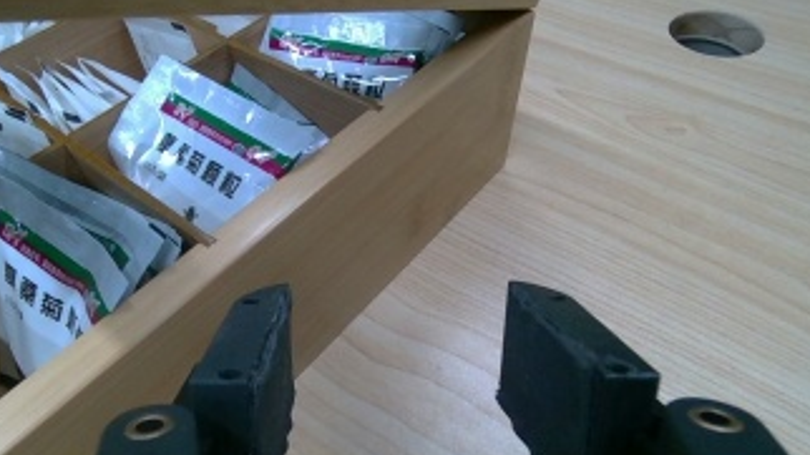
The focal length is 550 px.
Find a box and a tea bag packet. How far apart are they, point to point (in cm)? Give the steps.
Box: at (330, 232), depth ≈ 16.8 cm
Tea bag packet: at (360, 51), depth ≈ 19.1 cm
Offset across the image ≈ 6.7 cm
Depth offset = 19.1 − 16.8 = 2.3 cm
Straight-line distance = √(offset across the image² + depth offset²) = √(6.7² + 2.3²) = 7.1 cm
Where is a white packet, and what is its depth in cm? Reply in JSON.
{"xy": [56, 280], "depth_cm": 14.7}
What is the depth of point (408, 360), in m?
0.201
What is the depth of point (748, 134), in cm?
26.1
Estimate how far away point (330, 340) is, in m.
0.206
